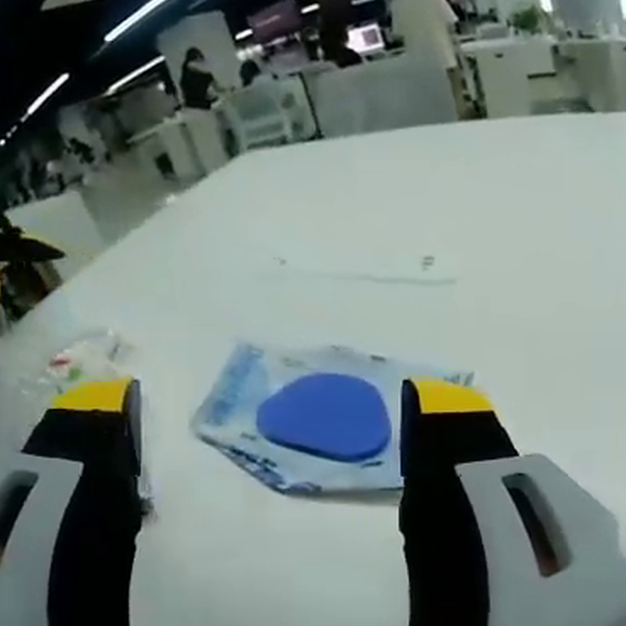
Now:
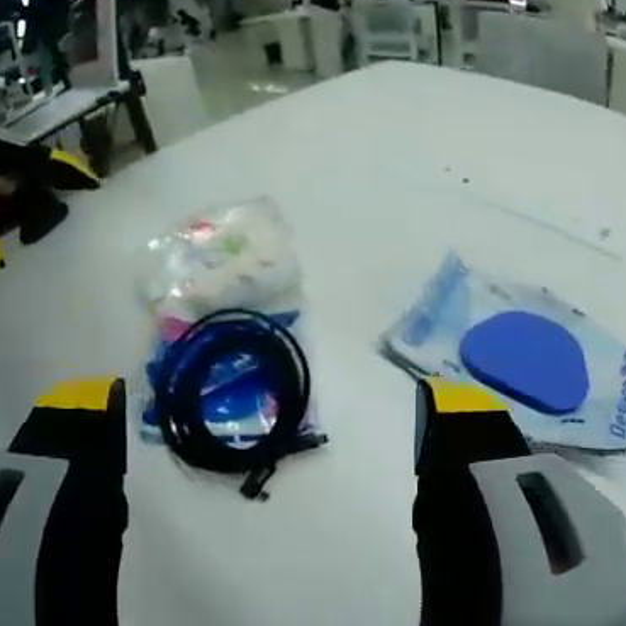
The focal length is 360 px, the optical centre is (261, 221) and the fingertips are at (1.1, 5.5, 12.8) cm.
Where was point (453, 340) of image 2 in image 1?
[251, 414]
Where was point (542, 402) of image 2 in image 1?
[336, 453]
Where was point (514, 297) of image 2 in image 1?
[308, 363]
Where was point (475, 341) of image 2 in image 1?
[269, 412]
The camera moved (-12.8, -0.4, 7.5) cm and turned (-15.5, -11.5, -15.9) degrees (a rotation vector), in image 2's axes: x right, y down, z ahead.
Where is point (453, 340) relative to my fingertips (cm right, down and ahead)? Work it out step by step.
Same point in image 1: (251, 414)
Lens distortion: too large to triangulate
Depth by eye ≈ 22.9 cm
Right of the camera ≈ 14.3 cm
Down from the camera ≈ 8.8 cm
Offset = (right, down, depth) − fingertips = (14.3, 8.8, 22.9) − (1.1, 5.5, 12.8) = (13.2, 3.3, 10.1) cm
If I closed now, would that point be between the fingertips? no
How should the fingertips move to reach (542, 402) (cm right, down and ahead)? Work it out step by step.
Same point in image 1: (336, 453)
Lens distortion: too large to triangulate
Depth by eye ≈ 16.0 cm
Right of the camera ≈ 18.6 cm
Down from the camera ≈ 12.0 cm
Offset = (right, down, depth) − fingertips = (18.6, 12.0, 16.0) − (1.1, 5.5, 12.8) = (17.5, 6.5, 3.2) cm
If I closed now, would that point be between the fingertips? no
